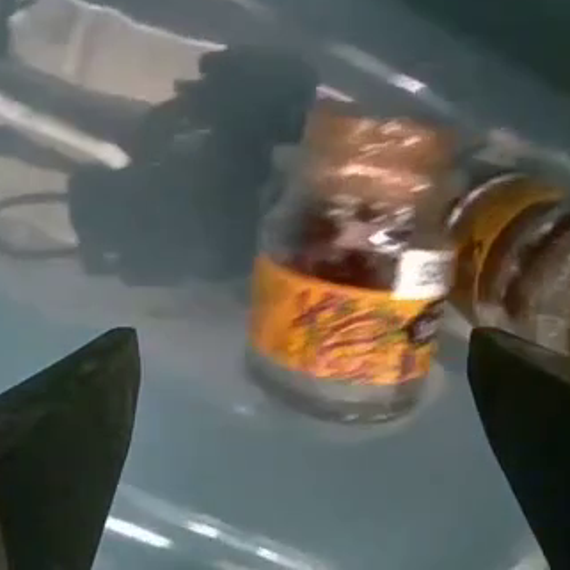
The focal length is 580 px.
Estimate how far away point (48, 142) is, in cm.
14.1
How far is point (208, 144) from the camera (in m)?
0.142
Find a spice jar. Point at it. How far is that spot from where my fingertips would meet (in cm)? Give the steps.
Where the fingertips would meet: at (310, 349), depth: about 10.9 cm
Spice jar: at (354, 274), depth: about 10.7 cm
Forward = object depth - fingertip depth = 10.7 - 10.9 = -0.2 cm
Right of the fingertips: about 0.8 cm
Down from the fingertips: about -1.4 cm
Straight-line distance = sqrt(forward^2 + right^2 + down^2) = sqrt((-0.2)^2 + 0.8^2 + (-1.4)^2) = 1.6 cm
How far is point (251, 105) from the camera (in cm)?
13.9
